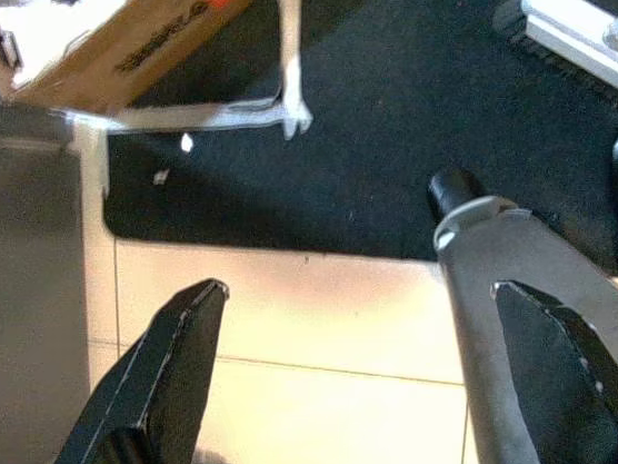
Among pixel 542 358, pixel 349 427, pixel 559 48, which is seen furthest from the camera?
pixel 349 427

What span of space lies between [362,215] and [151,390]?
58.3 cm

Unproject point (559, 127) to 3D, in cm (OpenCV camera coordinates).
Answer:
(32.7, -13.7, 57.3)

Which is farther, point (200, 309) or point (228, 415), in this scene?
point (228, 415)

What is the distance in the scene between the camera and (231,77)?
2.128ft

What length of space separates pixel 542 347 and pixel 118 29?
54.9 cm

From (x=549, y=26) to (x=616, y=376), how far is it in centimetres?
53.5

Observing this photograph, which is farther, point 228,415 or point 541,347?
point 228,415

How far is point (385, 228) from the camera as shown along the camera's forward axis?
63.9 centimetres

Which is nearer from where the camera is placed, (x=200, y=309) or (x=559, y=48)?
(x=200, y=309)

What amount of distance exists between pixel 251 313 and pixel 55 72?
406 mm

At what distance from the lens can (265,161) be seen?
2.161 ft

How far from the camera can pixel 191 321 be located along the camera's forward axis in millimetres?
86

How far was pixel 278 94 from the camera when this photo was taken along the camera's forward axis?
0.64 meters

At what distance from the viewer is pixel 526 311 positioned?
0.09 meters

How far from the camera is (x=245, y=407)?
0.73m

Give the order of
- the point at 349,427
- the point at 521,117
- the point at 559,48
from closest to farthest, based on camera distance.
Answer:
the point at 559,48
the point at 521,117
the point at 349,427

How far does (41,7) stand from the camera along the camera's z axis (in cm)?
56.2

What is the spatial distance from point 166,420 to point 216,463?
777 mm

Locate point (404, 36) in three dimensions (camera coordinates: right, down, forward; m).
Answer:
(0.126, -0.260, 0.596)

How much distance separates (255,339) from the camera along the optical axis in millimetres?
712

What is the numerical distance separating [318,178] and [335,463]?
1.467 ft

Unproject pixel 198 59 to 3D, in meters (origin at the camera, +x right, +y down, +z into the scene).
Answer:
(-0.158, -0.246, 0.654)
